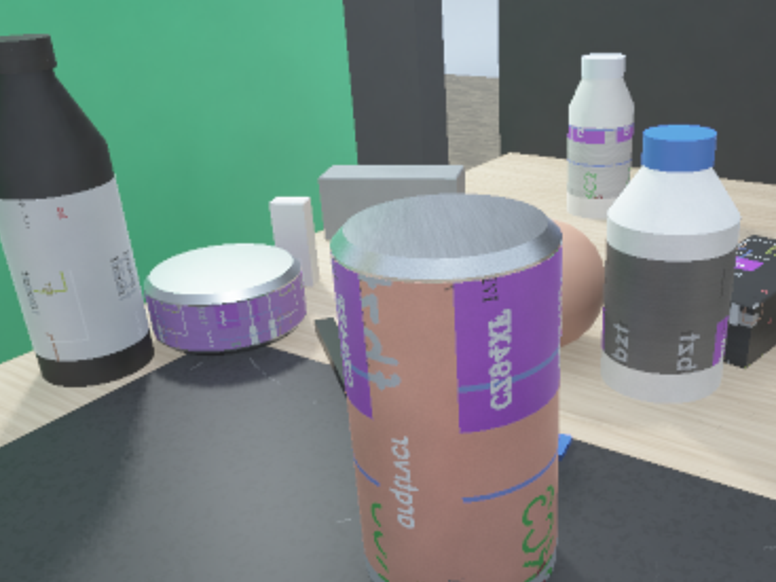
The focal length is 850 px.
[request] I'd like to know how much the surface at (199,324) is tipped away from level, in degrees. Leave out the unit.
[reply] 90
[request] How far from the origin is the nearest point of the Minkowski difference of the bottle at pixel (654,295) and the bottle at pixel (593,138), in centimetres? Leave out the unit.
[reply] 21.4
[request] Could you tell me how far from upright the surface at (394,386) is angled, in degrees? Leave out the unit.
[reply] 0
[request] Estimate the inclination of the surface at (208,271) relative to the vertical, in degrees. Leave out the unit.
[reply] 90
